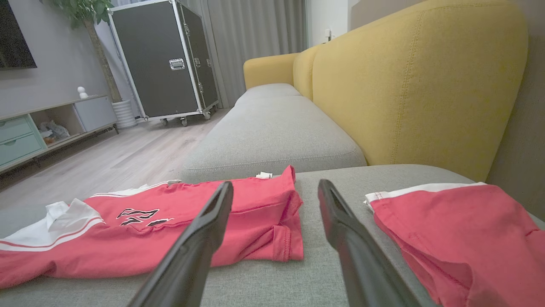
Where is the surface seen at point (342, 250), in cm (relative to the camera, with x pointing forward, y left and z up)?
(7.9, -2.6, -3.0)

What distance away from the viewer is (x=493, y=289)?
0.132 meters

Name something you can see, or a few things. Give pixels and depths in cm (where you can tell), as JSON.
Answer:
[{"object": "garment", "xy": [179, 230]}, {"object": "black wheeled case", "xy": [162, 59], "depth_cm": 224.8}]

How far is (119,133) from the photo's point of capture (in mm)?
2703

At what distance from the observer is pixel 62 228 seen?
0.877ft

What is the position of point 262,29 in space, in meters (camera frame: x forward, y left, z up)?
(3.098, 0.152, 2.107)

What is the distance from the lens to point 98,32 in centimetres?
272.6

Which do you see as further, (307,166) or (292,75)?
(292,75)

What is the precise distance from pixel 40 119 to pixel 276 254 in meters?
2.979

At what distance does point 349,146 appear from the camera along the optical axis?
608mm

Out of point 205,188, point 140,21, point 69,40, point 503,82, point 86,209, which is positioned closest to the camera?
point 86,209

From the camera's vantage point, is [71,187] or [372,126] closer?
[372,126]

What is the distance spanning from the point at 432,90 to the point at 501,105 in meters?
0.178

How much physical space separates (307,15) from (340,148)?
3.173 m

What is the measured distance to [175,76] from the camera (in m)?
2.328

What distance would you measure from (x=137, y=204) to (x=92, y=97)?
2783 millimetres

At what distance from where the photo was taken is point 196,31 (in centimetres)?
255.5

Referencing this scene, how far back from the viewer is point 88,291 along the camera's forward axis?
207 millimetres
